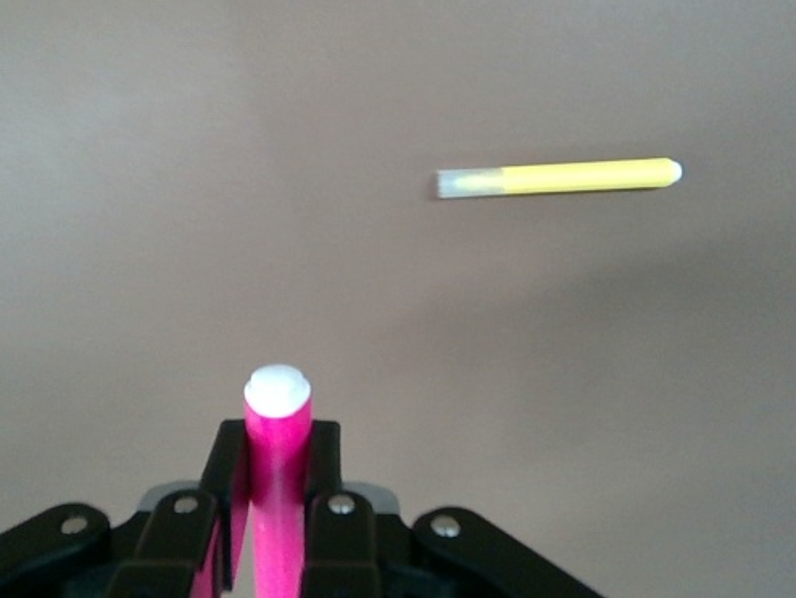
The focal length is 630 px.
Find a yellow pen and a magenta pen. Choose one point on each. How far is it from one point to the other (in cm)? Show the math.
Yellow pen: at (558, 179), depth ≈ 34.4 cm
Magenta pen: at (276, 465), depth ≈ 14.2 cm
Offset across the image ≈ 16.3 cm
Depth offset = 34.4 − 14.2 = 20.2 cm
Total distance = √(offset across the image² + depth offset²) = √(16.3² + 20.2²) = 26.0 cm
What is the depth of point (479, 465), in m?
0.380
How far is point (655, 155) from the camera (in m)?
0.349
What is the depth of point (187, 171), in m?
0.361
